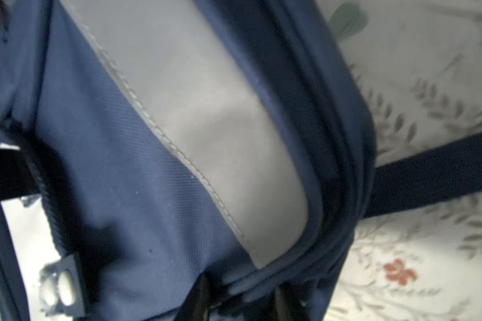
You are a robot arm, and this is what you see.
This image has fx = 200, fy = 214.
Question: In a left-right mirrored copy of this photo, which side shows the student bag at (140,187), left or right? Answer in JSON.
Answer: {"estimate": "right"}

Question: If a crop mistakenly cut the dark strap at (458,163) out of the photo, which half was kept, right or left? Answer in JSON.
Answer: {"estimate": "left"}

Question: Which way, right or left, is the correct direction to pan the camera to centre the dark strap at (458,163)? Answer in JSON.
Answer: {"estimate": "right"}

